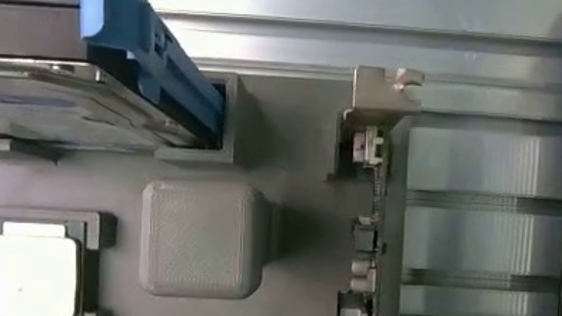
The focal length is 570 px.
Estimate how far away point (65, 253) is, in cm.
25.9
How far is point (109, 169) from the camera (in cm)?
27.1
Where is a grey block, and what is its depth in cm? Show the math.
Location: (206, 228)
Opposite edges: (205, 180), (205, 298)
Apparent size = 298 - 180 = 118 px
Actual size ~ 2.8 cm
Distance = focal length * actual size / apparent size = 570 * 2.8 / 118 = 13.5 cm
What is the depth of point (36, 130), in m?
0.214
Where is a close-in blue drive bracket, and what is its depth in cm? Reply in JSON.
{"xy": [120, 20], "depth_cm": 12.1}
